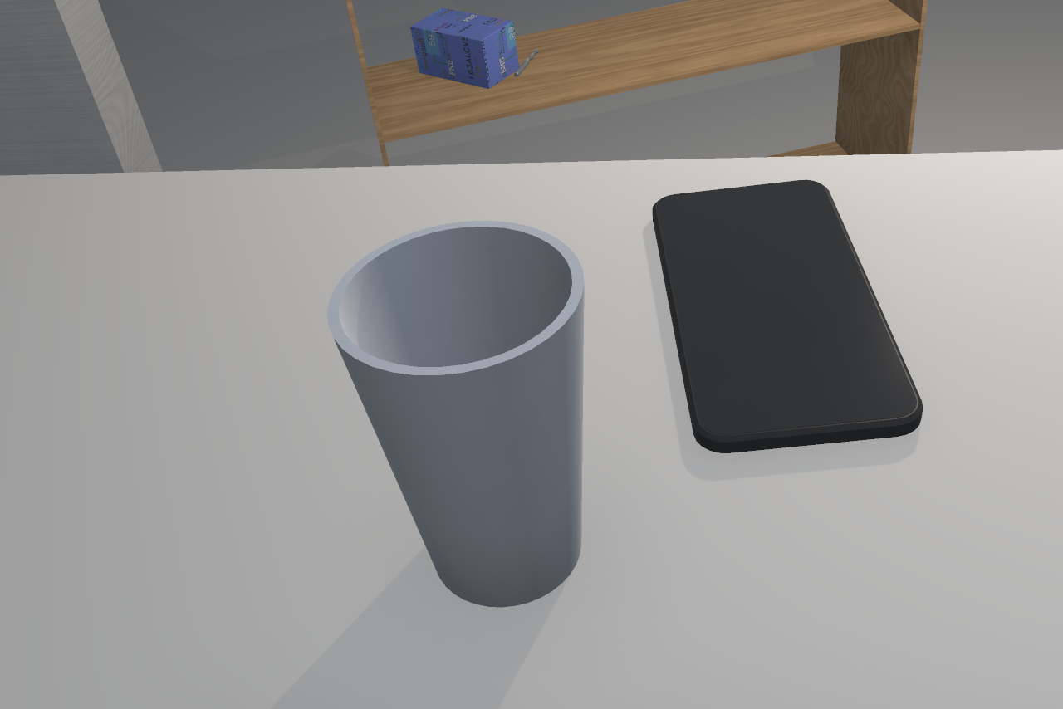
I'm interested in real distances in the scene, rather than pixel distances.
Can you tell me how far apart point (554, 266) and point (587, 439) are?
97 mm

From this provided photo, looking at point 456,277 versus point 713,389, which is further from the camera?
point 713,389

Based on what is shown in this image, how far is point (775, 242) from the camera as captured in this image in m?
0.437

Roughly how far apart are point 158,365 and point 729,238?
234 mm

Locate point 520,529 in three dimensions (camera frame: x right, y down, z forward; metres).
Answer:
(-0.003, 0.048, 0.299)

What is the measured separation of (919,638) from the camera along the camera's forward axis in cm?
29.8

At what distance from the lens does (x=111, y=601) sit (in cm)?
34.4

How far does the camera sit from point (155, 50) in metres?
2.395

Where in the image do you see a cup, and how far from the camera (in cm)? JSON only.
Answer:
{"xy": [482, 418], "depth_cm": 26.6}

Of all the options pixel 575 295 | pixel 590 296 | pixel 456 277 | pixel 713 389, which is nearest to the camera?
pixel 575 295

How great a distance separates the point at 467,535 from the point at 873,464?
5.37 inches

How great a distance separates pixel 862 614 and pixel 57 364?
32.5cm

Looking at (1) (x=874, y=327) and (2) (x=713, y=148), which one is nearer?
(1) (x=874, y=327)

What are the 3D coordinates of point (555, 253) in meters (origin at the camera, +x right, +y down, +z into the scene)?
(0.006, -0.027, 0.290)

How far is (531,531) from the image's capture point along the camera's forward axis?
30.2 centimetres

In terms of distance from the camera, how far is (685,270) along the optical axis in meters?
0.429

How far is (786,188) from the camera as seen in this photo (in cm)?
46.7

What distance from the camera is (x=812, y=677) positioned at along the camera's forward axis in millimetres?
293
